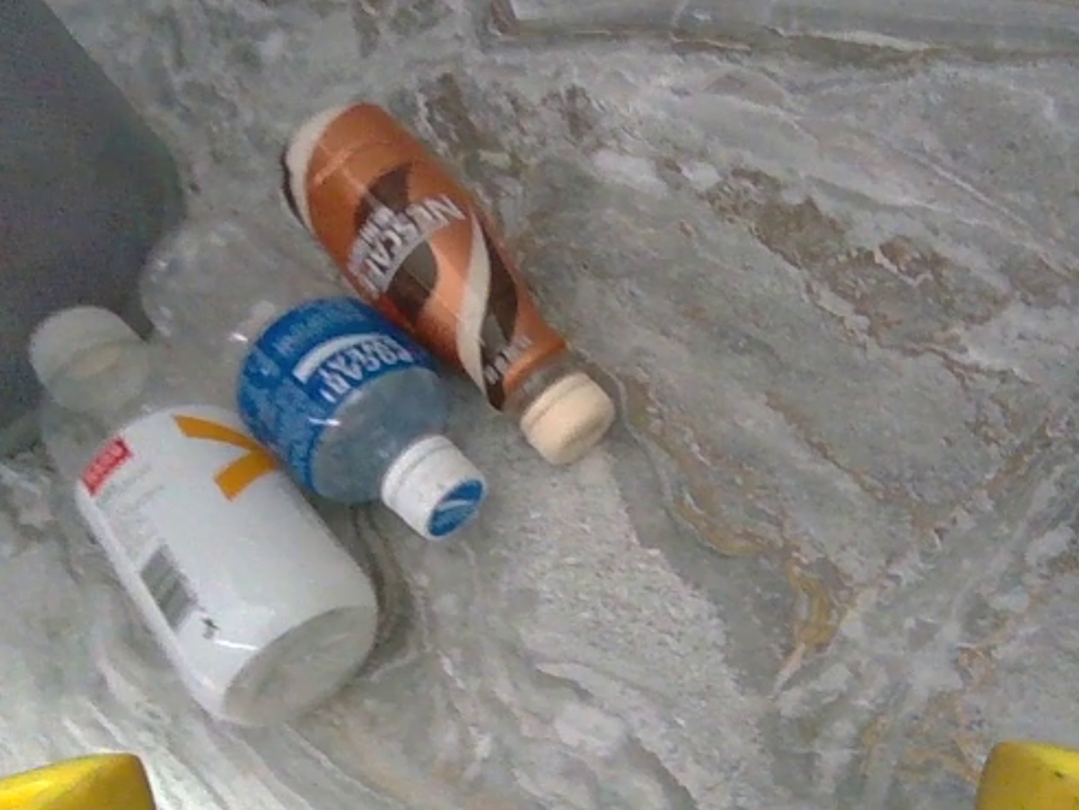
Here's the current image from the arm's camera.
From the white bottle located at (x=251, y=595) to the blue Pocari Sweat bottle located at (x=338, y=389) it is 7.2 cm.
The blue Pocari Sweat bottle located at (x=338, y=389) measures 6.2 cm across.
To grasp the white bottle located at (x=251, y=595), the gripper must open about 6.2 cm.
